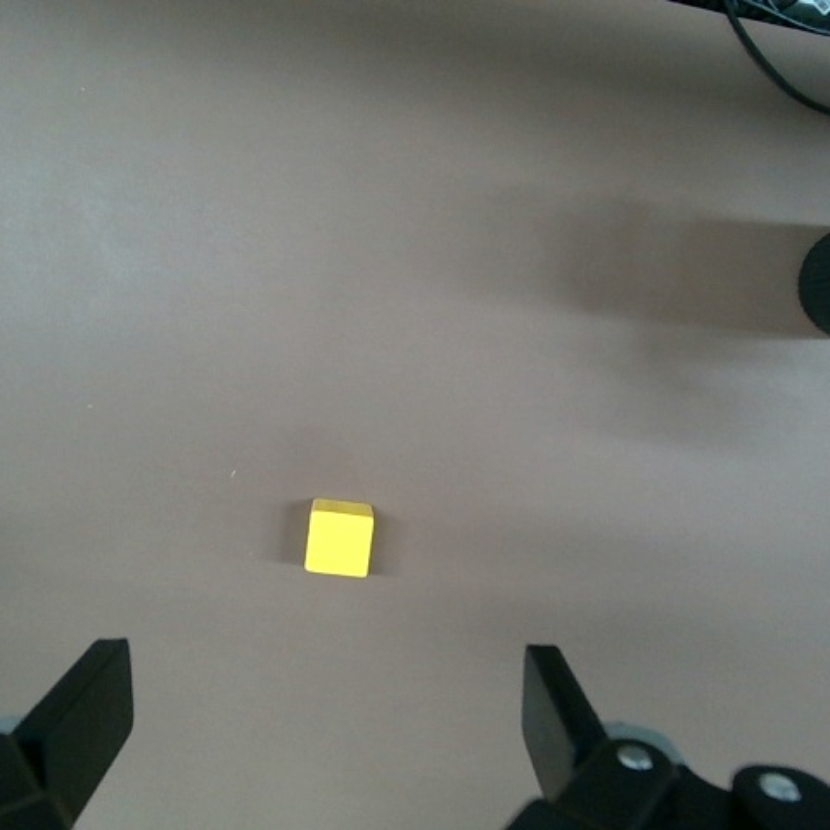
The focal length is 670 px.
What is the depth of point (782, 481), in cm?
58.8
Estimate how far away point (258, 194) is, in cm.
54.5
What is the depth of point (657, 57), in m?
0.546
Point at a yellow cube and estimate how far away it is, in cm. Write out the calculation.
Pixel: (338, 538)
Endpoints: (306, 534), (373, 541)
Size in pixels = √((373 - 306)² + (541 - 534)²) = 67 px
Actual size ≈ 5.3 cm
Distance from the camera = focal length × actual size / size in pixels = 670 × 5.3 / 67 = 53.0 cm
